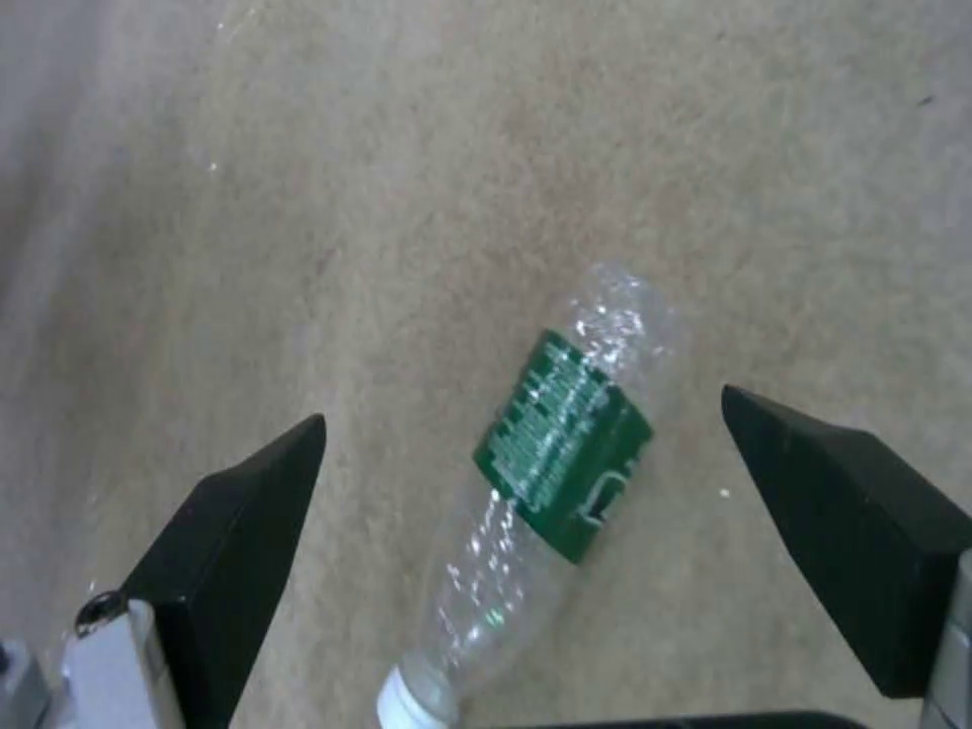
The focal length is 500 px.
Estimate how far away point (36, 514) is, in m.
0.33
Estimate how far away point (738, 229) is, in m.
0.26
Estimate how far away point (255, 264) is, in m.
0.34
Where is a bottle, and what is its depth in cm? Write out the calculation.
Pixel: (558, 454)
Edge pixels: (467, 478), (588, 546)
Span in the image = √((588 − 467)² + (546 − 478)²) = 139 px
True span ≈ 5.6 cm
Depth = focal length × true span / span in the image = 500 × 5.6 / 139 = 20.1 cm
